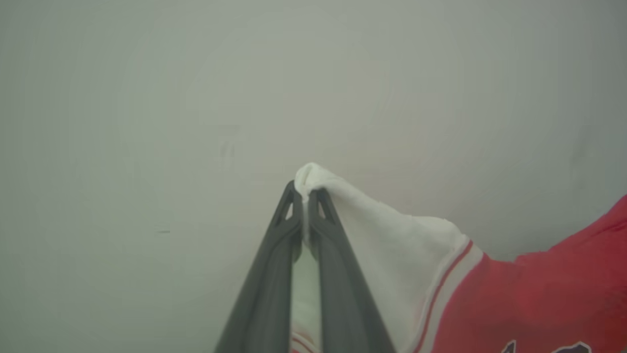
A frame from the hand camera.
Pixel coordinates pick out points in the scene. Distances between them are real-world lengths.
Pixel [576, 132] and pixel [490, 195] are 8.9 inches apart.
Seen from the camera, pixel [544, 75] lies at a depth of 15.7 inches.
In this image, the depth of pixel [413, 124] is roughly 14.6 inches.
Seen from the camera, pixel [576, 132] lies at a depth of 17.4 inches.
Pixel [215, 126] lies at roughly 12.5 inches from the camera.
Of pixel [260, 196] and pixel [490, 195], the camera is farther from pixel [490, 195].
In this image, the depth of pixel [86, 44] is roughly 10.2 inches.
